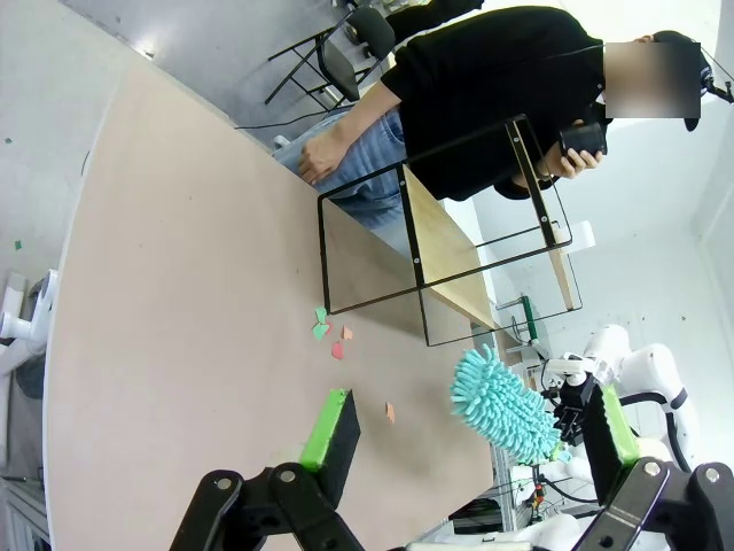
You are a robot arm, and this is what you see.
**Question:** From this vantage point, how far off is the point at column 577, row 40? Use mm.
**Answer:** 713 mm

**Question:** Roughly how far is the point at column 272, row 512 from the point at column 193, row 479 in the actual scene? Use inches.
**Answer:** 16 in

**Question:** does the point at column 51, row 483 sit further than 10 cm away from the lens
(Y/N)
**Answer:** Y

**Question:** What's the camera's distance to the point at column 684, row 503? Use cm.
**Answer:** 7 cm

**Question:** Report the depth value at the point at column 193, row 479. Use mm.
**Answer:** 431 mm

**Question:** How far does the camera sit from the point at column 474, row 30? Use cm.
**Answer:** 75 cm

